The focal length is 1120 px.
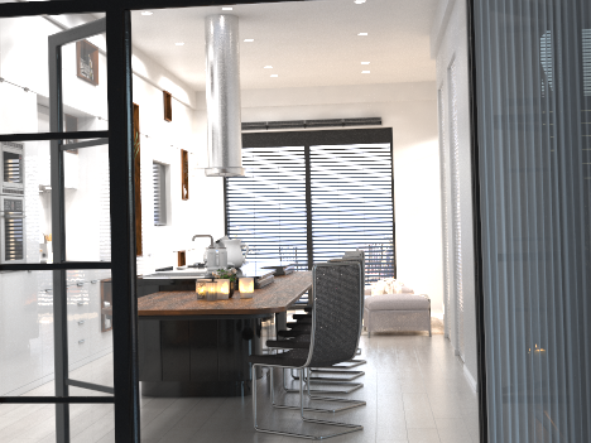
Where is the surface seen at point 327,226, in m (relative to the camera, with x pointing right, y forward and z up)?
(0.48, 17.20, -0.07)

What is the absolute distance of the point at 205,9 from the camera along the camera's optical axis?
35.0 feet

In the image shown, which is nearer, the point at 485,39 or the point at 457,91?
the point at 485,39

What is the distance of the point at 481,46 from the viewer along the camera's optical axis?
396cm

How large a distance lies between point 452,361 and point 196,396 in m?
2.89

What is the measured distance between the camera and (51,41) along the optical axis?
4350 mm

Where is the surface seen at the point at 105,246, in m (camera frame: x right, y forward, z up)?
(-0.74, 4.33, -0.10)

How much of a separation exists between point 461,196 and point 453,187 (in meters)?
1.28

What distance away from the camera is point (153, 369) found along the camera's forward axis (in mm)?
8114

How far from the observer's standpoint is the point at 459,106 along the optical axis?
30.6ft

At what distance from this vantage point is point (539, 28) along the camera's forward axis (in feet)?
13.0

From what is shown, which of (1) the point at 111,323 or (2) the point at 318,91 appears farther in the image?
(2) the point at 318,91

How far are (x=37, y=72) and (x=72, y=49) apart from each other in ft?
0.55

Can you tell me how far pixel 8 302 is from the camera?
4.36 m

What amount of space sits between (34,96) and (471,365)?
530 centimetres

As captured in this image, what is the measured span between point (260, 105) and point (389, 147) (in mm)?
2033

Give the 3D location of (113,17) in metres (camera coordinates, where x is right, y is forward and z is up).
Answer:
(-0.71, 4.32, 0.80)

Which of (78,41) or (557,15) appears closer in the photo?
(557,15)

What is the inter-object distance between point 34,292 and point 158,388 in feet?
13.2

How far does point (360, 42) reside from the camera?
1292 cm

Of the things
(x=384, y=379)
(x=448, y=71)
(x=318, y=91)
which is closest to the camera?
(x=384, y=379)

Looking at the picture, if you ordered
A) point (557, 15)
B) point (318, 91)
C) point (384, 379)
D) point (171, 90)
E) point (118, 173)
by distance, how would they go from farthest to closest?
point (318, 91)
point (171, 90)
point (384, 379)
point (118, 173)
point (557, 15)

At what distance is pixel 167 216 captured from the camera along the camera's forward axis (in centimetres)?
1499
